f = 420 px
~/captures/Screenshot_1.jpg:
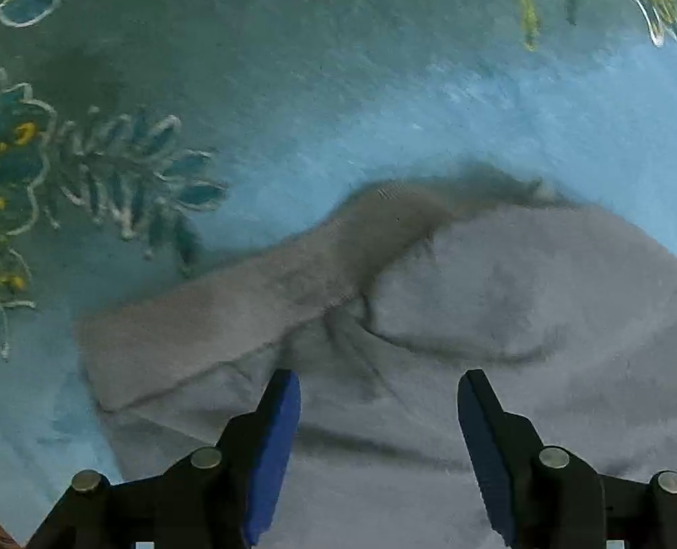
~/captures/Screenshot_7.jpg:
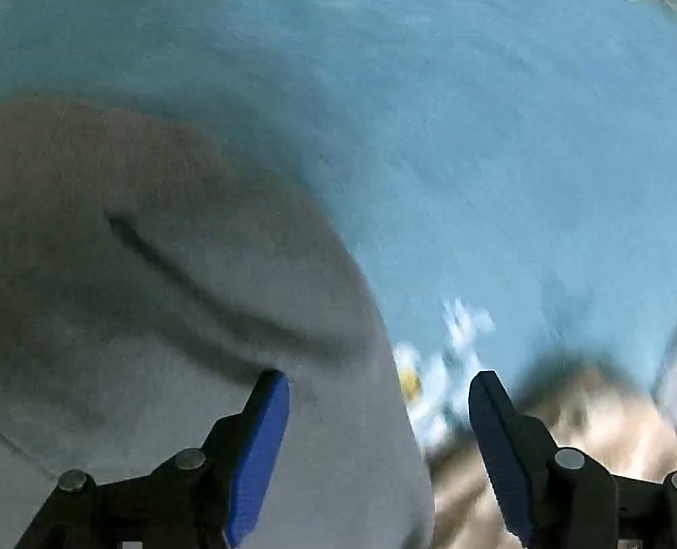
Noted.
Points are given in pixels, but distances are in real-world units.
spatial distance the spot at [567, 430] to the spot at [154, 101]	12 inches
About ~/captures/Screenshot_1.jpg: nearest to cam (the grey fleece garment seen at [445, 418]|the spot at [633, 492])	the spot at [633, 492]
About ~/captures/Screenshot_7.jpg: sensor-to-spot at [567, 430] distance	9 inches
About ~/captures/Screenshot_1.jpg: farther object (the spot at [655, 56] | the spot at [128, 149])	the spot at [655, 56]
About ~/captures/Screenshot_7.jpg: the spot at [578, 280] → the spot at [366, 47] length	8 inches
